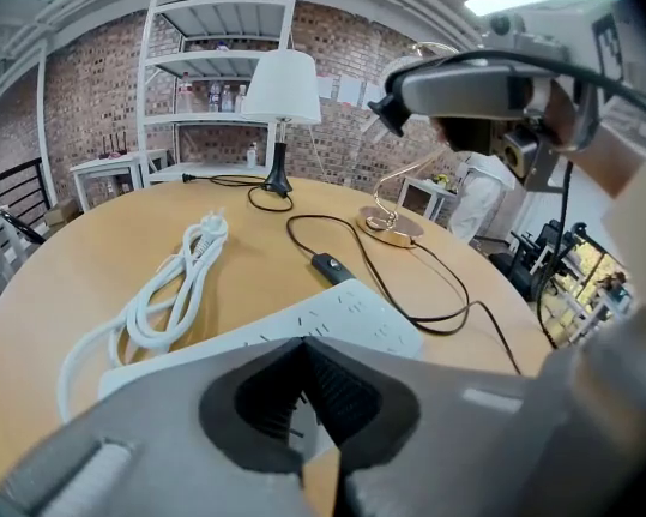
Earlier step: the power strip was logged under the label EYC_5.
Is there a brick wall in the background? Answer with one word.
Yes

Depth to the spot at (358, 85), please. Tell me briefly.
Estimated at 142.0 cm.

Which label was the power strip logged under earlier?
The power strip was logged under the label EYC_5.

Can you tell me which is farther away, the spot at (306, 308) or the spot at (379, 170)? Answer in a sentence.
The spot at (379, 170) sits farther back.

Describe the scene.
A gripper is held over a light wooden table with a white power strip, a bundled white cord and black cables on it. A lamp with a white shade and a copper-coloured stand are further back on the table. Behind them are white metal shelves and a brick wall.

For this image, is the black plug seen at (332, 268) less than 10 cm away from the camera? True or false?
False

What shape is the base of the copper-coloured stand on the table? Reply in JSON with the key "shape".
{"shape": "round"}

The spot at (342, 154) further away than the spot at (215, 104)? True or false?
True

